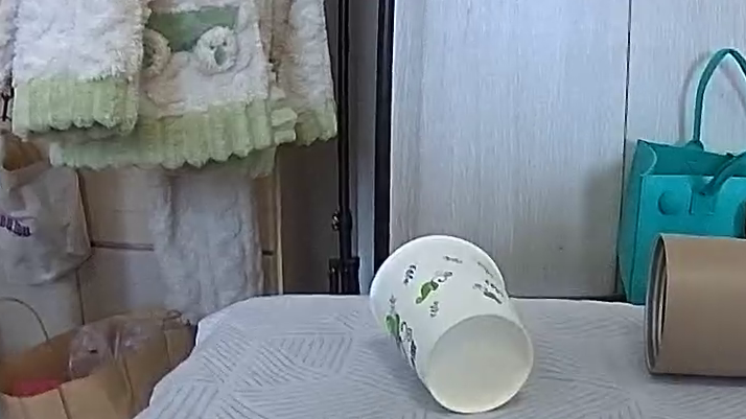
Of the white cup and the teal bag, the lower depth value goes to the white cup.
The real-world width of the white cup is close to 59 millimetres.
